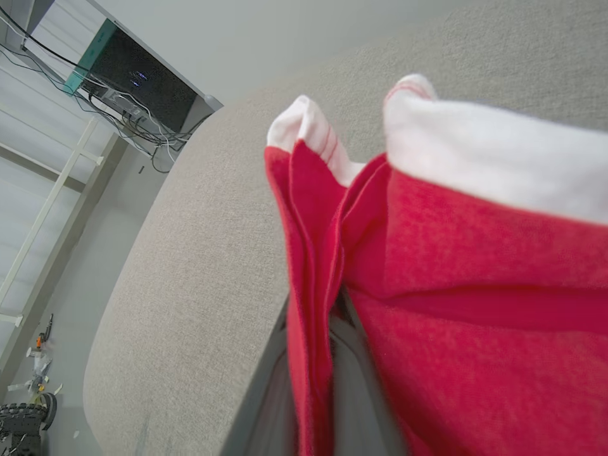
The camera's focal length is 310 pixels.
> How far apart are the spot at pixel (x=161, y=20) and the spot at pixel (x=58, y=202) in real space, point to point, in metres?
1.676 m
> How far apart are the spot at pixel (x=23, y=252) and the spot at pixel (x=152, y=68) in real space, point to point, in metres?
1.320 m
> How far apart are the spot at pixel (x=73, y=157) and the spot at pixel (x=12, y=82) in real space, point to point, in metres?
0.459 m
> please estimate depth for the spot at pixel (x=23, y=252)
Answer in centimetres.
177.3 cm
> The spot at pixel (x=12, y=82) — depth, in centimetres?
171.8 cm
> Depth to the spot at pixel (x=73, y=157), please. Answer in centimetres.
189.3 cm
